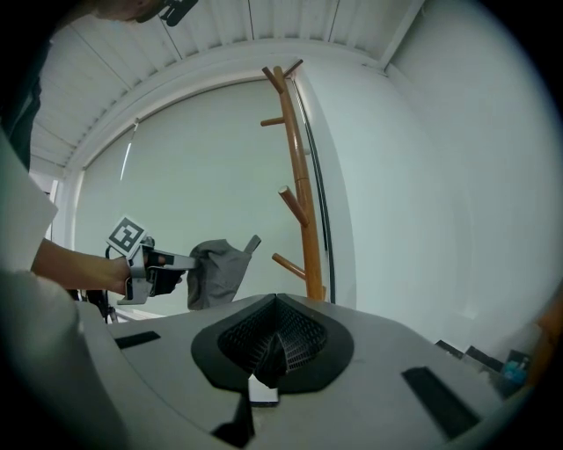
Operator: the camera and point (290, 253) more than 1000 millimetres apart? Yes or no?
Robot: no
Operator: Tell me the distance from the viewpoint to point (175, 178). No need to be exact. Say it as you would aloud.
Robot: seven hundred twenty millimetres
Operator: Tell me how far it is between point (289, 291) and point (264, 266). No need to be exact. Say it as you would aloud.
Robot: two hundred eighteen millimetres
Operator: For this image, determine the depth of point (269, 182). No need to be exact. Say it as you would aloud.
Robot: seven hundred fifty-seven millimetres
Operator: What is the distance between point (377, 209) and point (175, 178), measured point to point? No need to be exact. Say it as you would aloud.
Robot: one thousand one hundred eighty-three millimetres
